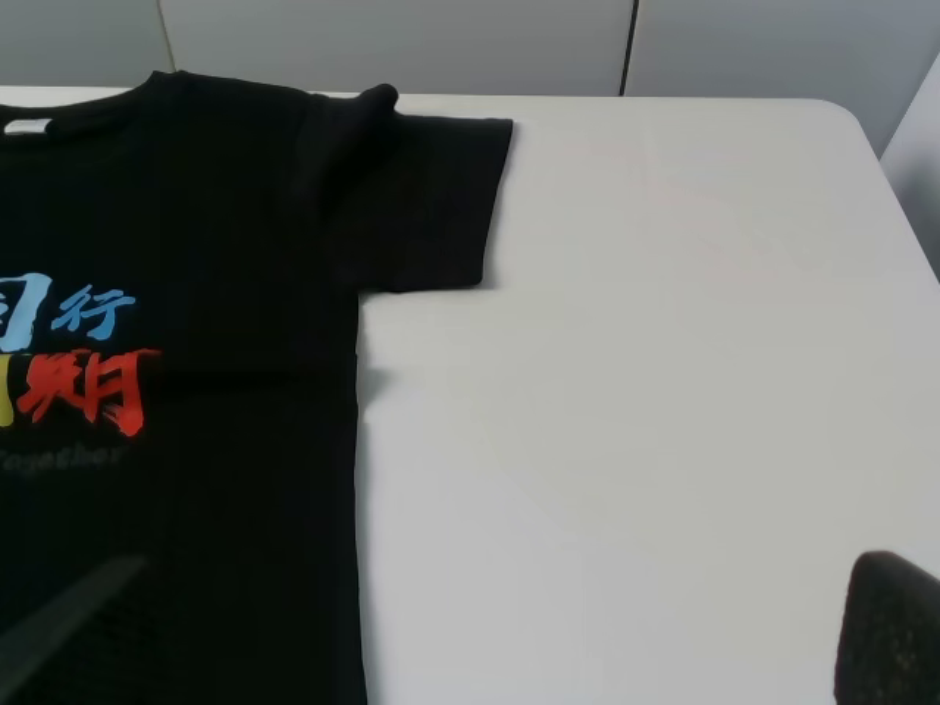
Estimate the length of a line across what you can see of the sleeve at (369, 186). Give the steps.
Physical size ≈ 12.9 cm
Endpoints: (300, 172), (492, 212)
Size in pixels = √((492 − 300)² + (212 − 172)²) = 196 px
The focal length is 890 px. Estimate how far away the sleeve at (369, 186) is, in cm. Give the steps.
Distance from the camera = focal length × physical size ÷ size in pixels = 890 × 12.9 ÷ 196 = 58.6 cm
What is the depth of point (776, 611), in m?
0.403
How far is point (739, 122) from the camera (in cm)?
66.4
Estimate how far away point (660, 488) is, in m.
0.442
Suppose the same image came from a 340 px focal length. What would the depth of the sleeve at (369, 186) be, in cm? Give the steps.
Distance from the camera = focal length × physical size ÷ size in pixels = 340 × 12.9 ÷ 196 = 22.4 cm
